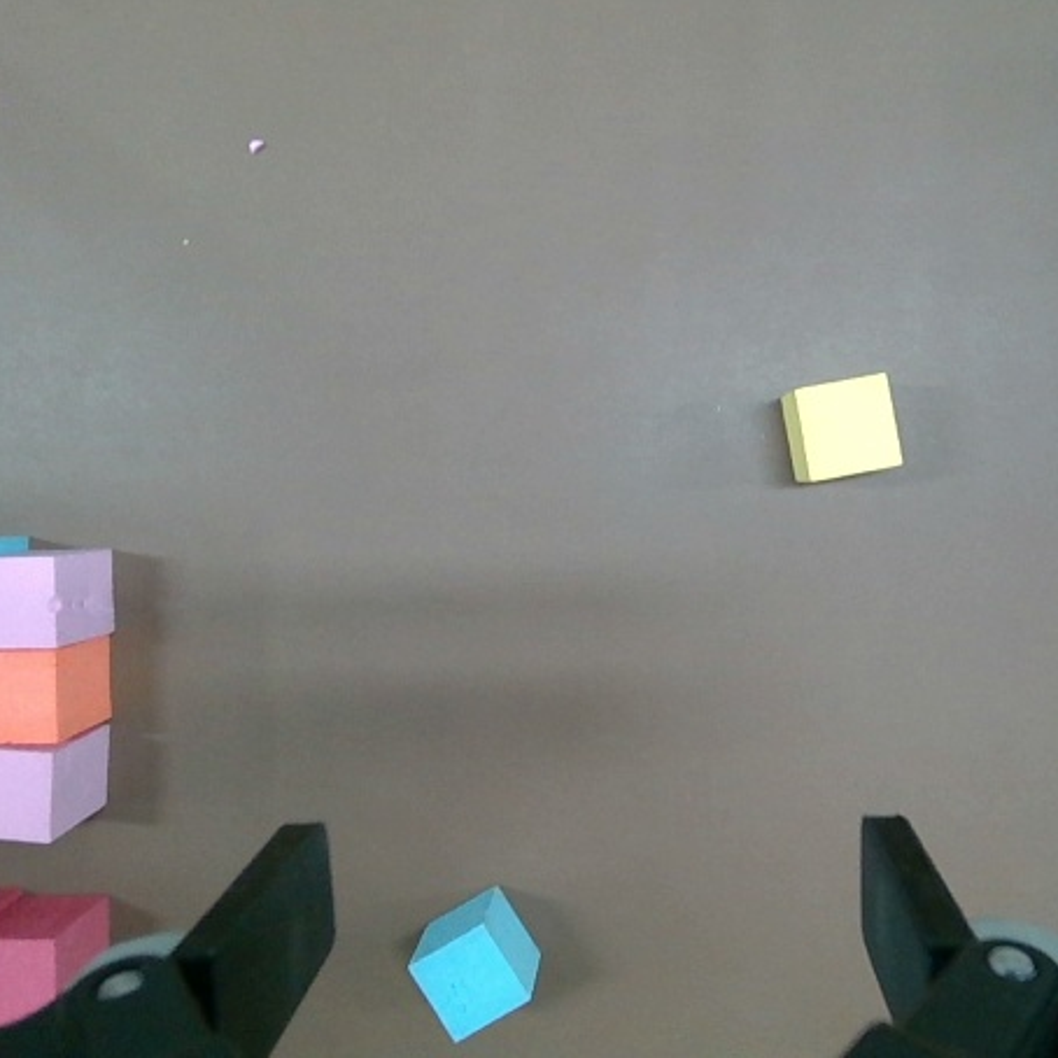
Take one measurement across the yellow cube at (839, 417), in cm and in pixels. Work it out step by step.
True size: about 5.6 cm
Edge pixels: (833, 384), (850, 473)
Size in the image = sqrt((850 - 833)^2 + (473 - 384)^2) = 91 px
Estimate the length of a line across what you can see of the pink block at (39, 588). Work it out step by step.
True size: about 6.3 cm
Edge pixels: (39, 551), (39, 649)
Size in the image = 649 - 551 = 98 px
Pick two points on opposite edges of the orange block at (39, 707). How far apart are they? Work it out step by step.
True size: about 6.1 cm
Edge pixels: (38, 651), (41, 744)
Size in the image = sqrt((41 - 38)^2 + (744 - 651)^2) = 93 px
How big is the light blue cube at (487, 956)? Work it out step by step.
True size: about 7.5 cm
Edge pixels: (425, 993), (528, 934)
Size in the image = sqrt((528 - 425)^2 + (993 - 934)^2) = 119 px
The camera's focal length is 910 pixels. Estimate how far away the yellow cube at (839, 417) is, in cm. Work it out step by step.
Distance from the camera = focal length * true size / size in the image = 910 * 5.6 / 91 = 56.0 cm
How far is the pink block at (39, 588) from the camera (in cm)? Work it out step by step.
Distance from the camera = focal length * true size / size in the image = 910 * 6.3 / 98 = 58.5 cm
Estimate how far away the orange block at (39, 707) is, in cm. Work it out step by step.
Distance from the camera = focal length * true size / size in the image = 910 * 6.1 / 93 = 59.7 cm
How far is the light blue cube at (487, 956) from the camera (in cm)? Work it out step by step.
Distance from the camera = focal length * true size / size in the image = 910 * 7.5 / 119 = 57.4 cm
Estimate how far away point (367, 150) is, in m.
0.618
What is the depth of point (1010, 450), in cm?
62.1
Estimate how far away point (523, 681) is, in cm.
63.4
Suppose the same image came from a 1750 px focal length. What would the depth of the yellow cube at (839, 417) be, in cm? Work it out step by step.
Distance from the camera = focal length * true size / size in the image = 1750 * 5.6 / 91 = 107.7 cm
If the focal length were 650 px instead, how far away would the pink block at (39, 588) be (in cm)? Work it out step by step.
Distance from the camera = focal length * true size / size in the image = 650 * 6.3 / 98 = 41.8 cm
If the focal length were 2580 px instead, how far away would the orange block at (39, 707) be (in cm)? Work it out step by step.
Distance from the camera = focal length * true size / size in the image = 2580 * 6.1 / 93 = 169.2 cm
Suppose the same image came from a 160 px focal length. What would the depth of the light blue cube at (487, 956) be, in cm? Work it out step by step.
Distance from the camera = focal length * true size / size in the image = 160 * 7.5 / 119 = 10.1 cm
